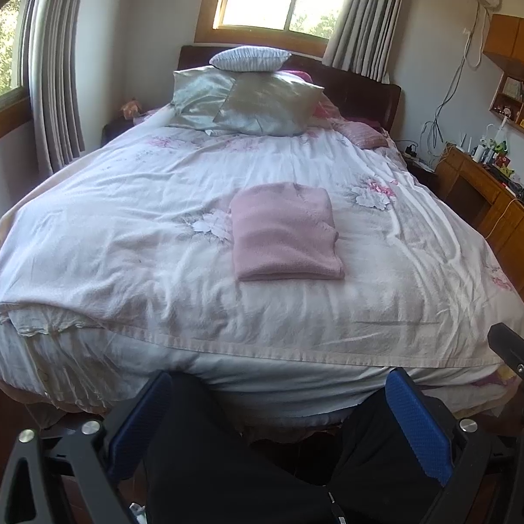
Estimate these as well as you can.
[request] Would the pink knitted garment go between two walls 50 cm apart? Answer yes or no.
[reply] yes
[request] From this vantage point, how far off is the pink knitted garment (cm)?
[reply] 53
